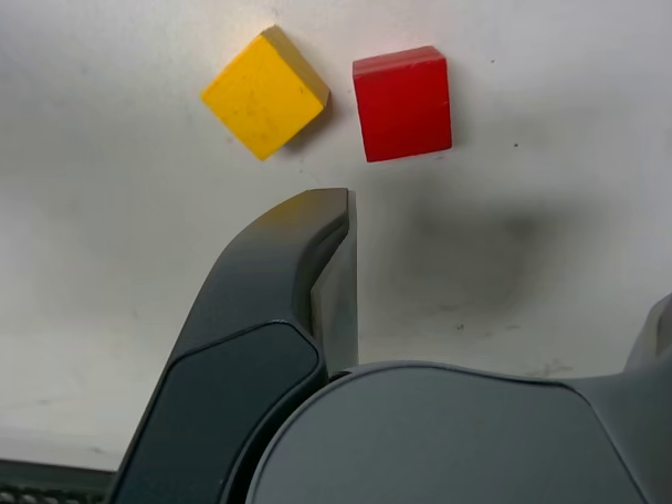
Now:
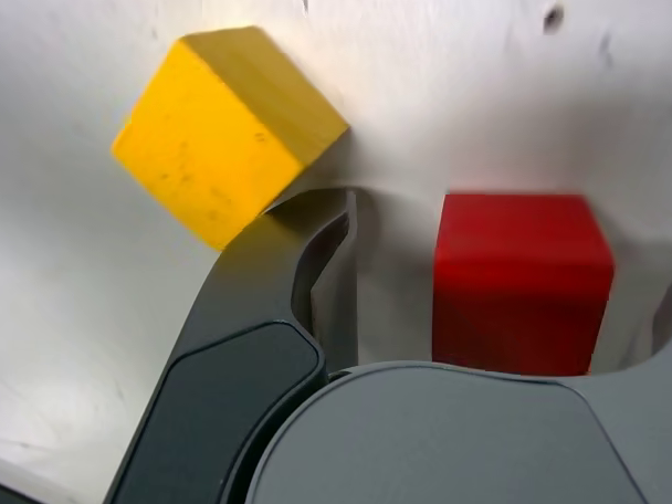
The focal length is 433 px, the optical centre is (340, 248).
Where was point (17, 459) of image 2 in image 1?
[35, 424]
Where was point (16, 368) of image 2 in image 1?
[34, 318]
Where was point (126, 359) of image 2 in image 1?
[138, 273]
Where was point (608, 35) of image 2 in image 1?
out of view
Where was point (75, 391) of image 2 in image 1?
[93, 323]
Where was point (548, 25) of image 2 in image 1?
out of view
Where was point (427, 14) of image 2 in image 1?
out of view
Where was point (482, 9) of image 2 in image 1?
out of view
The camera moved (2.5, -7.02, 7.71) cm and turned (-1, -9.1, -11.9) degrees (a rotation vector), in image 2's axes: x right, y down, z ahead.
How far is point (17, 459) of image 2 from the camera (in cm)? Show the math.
Same point in image 1: (35, 424)
Lens distortion: small
With the camera's turn undone = (35, 424) rotated by (1, 9.1, 11.9) degrees = (104, 346)
Disparity in y = 346 − 459 = -113 px
Pixels from centre = 346 − 248 = 98 px
Depth = (focal length × move down − pixels from centre × move ahead) / disparity = (433 × (-7.02) − 98 × 7.71) / (-113) = (-3039.66 − 755.58) / (-113) = -3795.24 / (-113) = 33.6 cm
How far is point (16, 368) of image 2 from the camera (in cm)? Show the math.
Same point in image 1: (34, 318)
Lens distortion: small
With the camera's turn undone = (34, 318) rotated by (1, 9.1, 11.9) degrees = (121, 252)
Disparity in y = 252 − 368 = -116 px
Pixels from centre = 252 − 248 = 4 px
Depth = (focal length × move down − pixels from centre × move ahead) / disparity = (433 × (-7.02) − 4 × 7.71) / (-116) = (-3039.66 − 30.84) / (-116) = -3070.5 / (-116) = 26.5 cm
